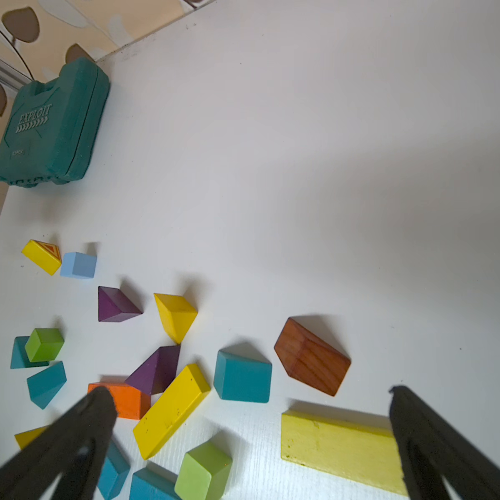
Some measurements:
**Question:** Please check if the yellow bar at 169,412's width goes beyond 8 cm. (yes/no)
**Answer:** No

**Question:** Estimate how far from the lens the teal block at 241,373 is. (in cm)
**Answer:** 23 cm

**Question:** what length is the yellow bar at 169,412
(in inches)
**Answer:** 4 in

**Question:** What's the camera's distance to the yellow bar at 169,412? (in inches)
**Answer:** 10 in

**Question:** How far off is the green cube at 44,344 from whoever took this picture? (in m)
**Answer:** 0.37 m

